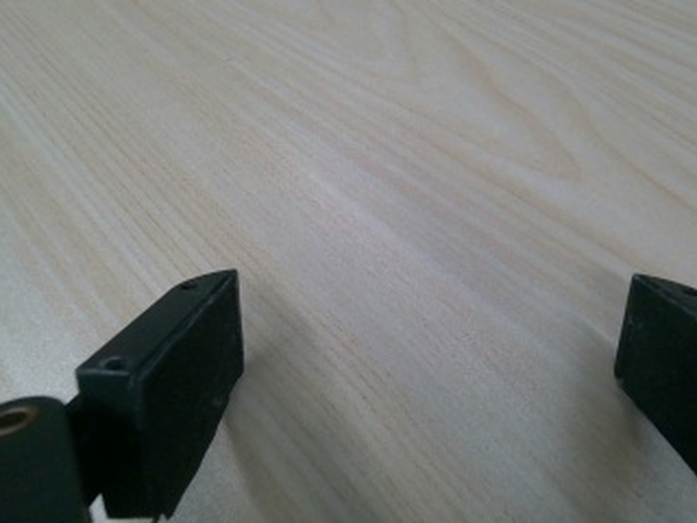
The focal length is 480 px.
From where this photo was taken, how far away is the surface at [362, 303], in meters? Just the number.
0.110
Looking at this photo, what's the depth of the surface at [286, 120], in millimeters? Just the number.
138
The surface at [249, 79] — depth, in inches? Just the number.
5.8
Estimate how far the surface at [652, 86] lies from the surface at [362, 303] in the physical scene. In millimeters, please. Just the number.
114
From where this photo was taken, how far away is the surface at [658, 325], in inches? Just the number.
2.9
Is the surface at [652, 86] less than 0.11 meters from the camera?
No.
